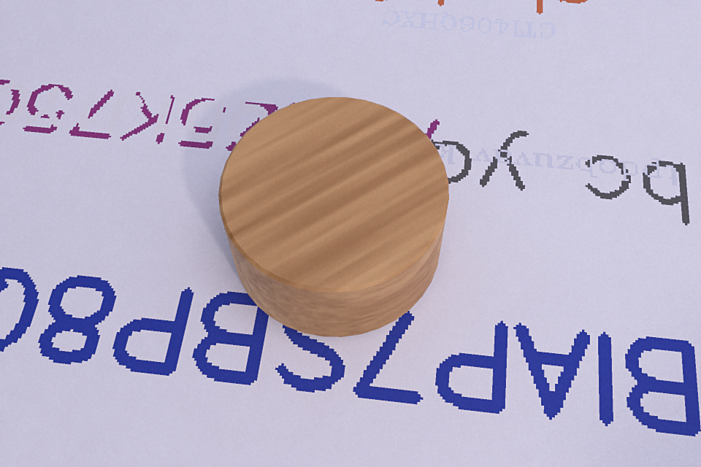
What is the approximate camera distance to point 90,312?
8.61 inches

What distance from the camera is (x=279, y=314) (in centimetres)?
21.1

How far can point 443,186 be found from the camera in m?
0.203

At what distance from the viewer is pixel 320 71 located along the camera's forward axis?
0.841ft

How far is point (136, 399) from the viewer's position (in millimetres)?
207

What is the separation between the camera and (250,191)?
0.203m

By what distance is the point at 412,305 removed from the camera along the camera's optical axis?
0.711 feet

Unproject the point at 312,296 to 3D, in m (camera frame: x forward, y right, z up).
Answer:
(0.194, -0.009, -0.014)

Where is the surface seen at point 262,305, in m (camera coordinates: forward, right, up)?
(0.214, -0.022, -0.018)

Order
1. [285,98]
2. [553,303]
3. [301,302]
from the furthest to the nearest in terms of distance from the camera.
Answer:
[285,98] → [553,303] → [301,302]

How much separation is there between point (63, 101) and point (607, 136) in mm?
159

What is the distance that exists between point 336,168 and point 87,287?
74 millimetres

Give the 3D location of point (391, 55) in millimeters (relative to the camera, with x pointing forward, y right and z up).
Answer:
(259, 12, 54)

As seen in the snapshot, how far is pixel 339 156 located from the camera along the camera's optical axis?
208 millimetres

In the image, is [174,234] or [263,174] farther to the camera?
[174,234]

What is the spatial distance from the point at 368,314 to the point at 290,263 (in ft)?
0.081

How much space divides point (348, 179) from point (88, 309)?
0.248ft

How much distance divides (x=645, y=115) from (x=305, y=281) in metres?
0.119

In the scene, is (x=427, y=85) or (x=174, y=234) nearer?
(x=174, y=234)

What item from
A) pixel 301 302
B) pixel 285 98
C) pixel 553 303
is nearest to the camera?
pixel 301 302

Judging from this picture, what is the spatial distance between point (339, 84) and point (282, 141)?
0.051 metres

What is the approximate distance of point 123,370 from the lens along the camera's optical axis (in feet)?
0.692

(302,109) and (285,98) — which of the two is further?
(285,98)
